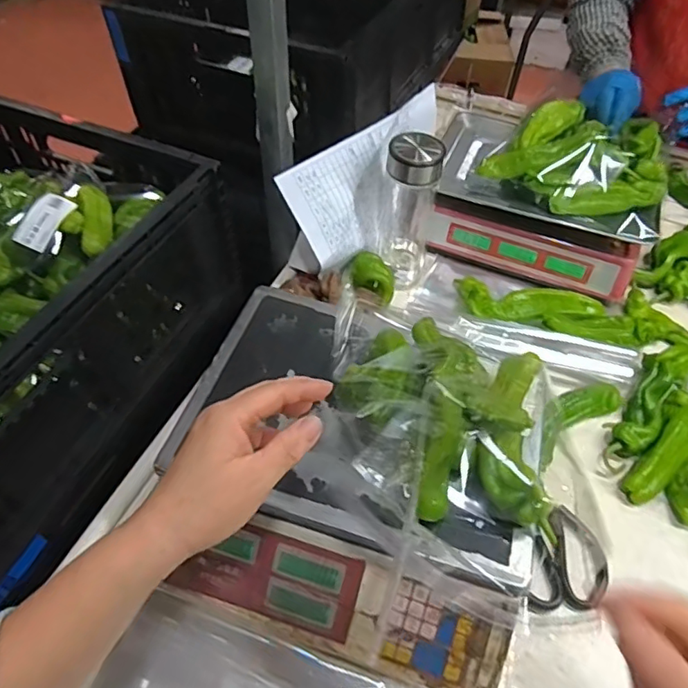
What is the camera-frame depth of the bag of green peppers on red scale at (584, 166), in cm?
81.5
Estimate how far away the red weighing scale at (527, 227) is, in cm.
89.2
